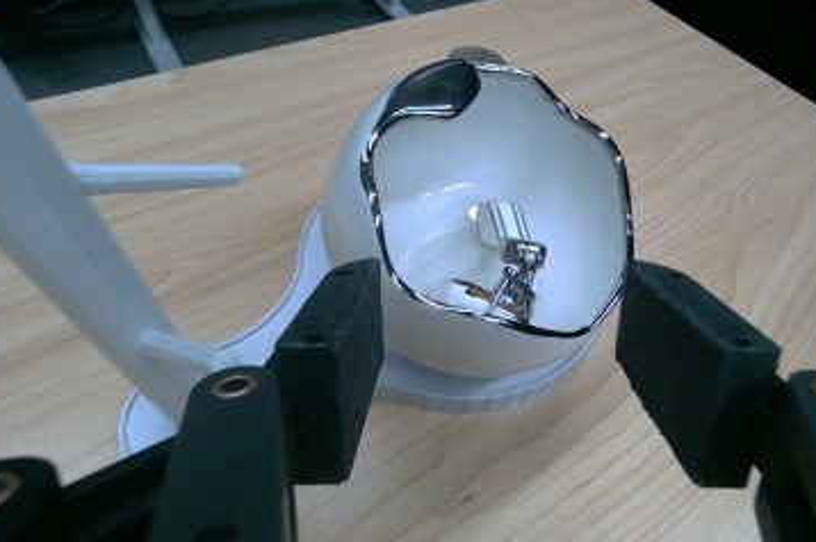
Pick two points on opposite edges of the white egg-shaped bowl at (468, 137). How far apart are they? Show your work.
Actual size ≈ 11.8 cm
Edges: (355, 126), (601, 322)
Size in the image = √((601 - 355)² + (322 - 126)²) = 315 px
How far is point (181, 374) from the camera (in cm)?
16.5
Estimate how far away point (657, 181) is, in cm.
35.4
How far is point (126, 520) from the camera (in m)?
0.060
